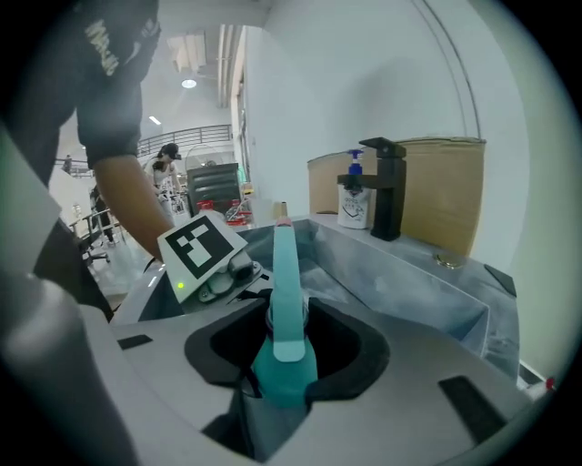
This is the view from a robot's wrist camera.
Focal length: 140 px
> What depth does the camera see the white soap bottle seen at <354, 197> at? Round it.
approx. 28cm
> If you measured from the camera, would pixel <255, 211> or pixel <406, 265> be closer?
pixel <406, 265>
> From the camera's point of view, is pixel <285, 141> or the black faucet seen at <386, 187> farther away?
pixel <285, 141>
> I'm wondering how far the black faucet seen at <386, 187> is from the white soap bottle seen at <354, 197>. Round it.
approx. 9cm
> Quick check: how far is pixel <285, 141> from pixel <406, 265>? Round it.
approx. 91cm
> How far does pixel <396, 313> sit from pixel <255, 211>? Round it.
approx. 113cm
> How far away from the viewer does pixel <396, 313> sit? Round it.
approx. 17cm
